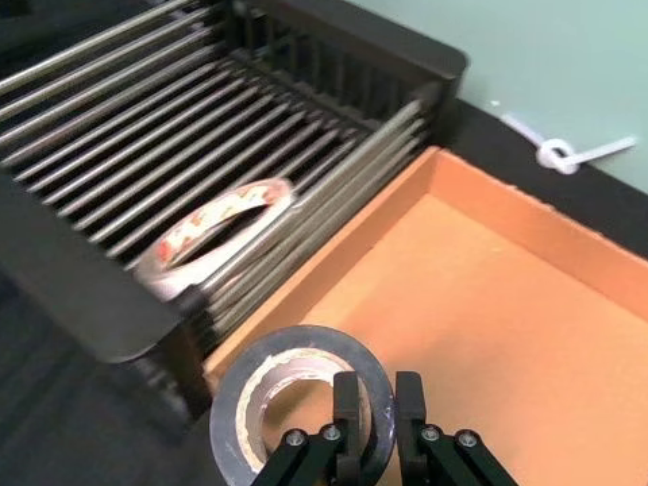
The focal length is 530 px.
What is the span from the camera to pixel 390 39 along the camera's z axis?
13.08 inches

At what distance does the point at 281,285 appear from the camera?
28.2 centimetres

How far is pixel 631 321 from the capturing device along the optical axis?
0.996 feet

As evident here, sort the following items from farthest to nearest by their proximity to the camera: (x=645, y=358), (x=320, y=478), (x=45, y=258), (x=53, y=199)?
(x=53, y=199)
(x=645, y=358)
(x=45, y=258)
(x=320, y=478)

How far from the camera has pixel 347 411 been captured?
16.4 cm

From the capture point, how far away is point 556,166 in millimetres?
380

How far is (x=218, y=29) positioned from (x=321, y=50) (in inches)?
3.84

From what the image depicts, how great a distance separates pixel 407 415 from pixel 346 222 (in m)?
0.161

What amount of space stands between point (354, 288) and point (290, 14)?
0.196 metres

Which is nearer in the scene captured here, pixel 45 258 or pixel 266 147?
pixel 45 258

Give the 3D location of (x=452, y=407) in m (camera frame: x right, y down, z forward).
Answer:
(0.067, 0.085, 0.272)

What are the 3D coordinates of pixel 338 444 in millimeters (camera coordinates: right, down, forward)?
(4, 58, 154)

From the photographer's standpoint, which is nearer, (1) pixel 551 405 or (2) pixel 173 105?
(1) pixel 551 405

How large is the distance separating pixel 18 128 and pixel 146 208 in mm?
91

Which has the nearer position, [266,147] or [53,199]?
[53,199]

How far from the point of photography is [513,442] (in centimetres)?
26.1

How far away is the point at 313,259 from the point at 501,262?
0.418ft

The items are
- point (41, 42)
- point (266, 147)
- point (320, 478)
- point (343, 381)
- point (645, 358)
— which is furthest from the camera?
point (41, 42)

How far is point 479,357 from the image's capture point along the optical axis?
29.0 centimetres

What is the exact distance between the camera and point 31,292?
21.4 cm

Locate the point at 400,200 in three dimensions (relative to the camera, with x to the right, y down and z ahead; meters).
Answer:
(0.048, -0.027, 0.331)

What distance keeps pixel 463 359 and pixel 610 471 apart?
0.287 ft

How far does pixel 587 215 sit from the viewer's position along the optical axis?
0.357 meters
